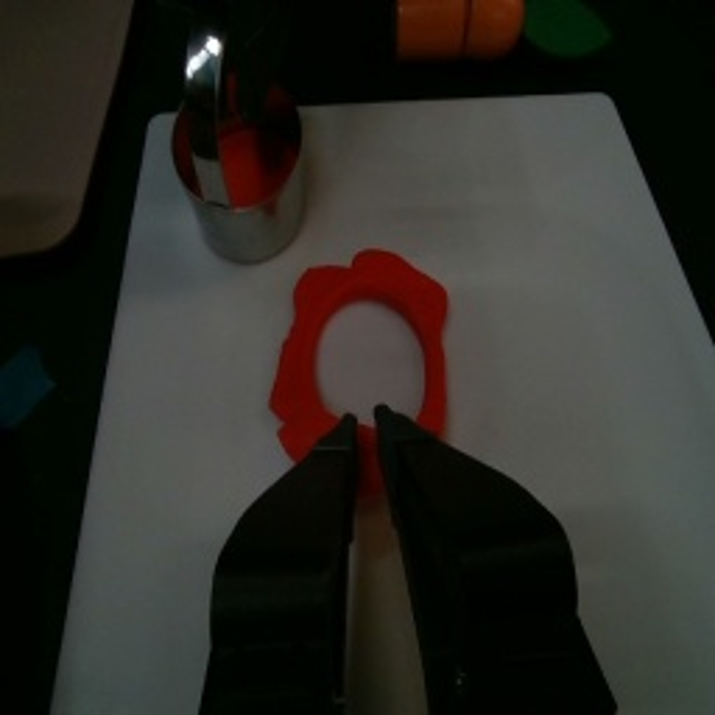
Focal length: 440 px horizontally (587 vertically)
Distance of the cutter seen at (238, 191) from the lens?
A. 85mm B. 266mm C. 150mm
C
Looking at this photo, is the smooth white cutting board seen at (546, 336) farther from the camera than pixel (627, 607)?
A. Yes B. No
A
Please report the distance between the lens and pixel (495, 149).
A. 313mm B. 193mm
B
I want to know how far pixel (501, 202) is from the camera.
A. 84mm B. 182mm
B
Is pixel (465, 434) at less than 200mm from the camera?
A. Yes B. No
A
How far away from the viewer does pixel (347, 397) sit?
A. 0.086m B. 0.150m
B
